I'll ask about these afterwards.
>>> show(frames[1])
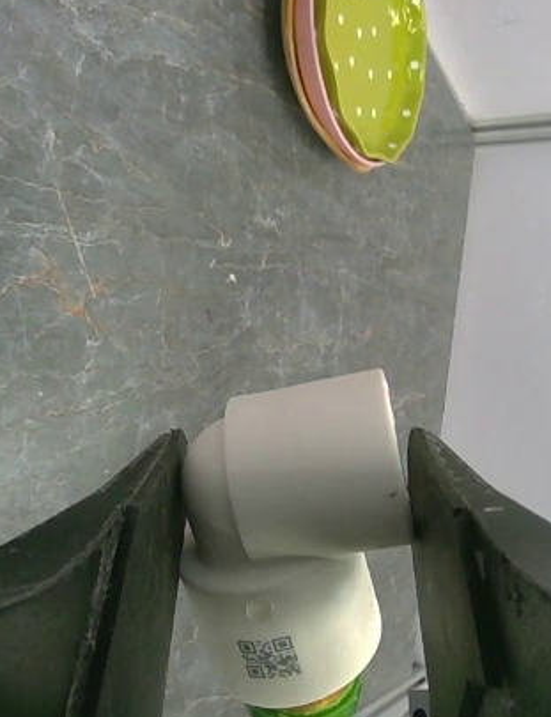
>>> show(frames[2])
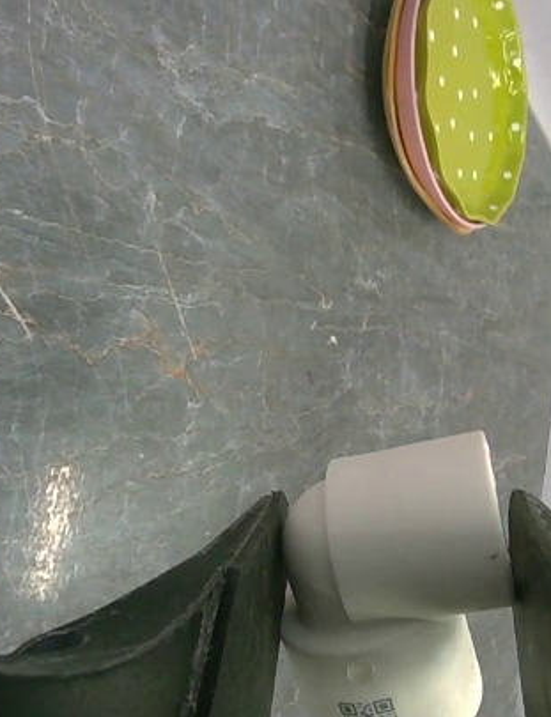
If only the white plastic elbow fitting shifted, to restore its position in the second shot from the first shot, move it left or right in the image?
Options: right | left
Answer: right
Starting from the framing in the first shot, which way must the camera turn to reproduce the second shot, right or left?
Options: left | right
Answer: left
